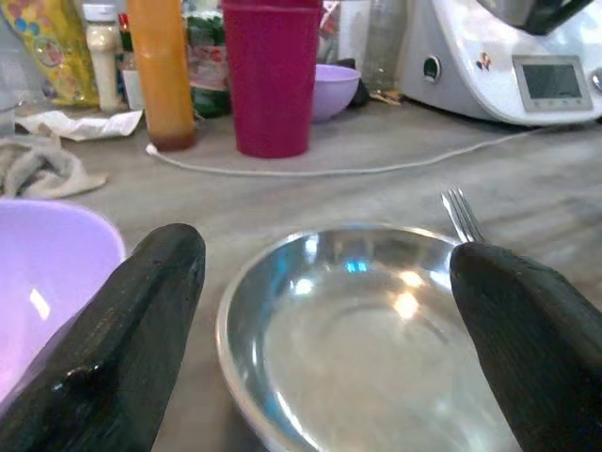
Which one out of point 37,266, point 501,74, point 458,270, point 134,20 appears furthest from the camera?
point 501,74

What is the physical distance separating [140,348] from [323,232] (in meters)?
0.175

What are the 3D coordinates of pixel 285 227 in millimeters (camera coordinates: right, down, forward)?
(-15, 1, 296)

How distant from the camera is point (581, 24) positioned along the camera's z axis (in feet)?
1.852

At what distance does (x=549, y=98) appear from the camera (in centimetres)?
53.2

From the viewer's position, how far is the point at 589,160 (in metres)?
0.456

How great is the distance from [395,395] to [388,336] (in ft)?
0.114

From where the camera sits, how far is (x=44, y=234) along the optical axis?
179mm

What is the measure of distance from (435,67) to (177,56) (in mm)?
378

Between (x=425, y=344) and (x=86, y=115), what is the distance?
0.504 m

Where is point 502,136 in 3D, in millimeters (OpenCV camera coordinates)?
(274, -124, 526)

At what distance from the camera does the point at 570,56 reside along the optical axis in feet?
1.817

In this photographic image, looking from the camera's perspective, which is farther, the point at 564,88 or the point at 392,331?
the point at 564,88

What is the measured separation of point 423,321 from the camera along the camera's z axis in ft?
0.696

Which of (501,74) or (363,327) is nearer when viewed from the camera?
(363,327)

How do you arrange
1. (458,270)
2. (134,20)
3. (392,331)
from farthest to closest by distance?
(134,20), (392,331), (458,270)

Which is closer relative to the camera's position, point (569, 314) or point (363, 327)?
point (569, 314)

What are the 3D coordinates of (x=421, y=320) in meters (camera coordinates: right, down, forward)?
(0.065, 0.052, 0.213)

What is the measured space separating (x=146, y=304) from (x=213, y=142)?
41.3 centimetres

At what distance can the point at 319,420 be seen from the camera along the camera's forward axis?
159 mm

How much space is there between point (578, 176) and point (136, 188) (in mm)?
451

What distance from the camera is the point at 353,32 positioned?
2.071 ft

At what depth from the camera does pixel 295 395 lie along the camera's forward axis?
0.167m
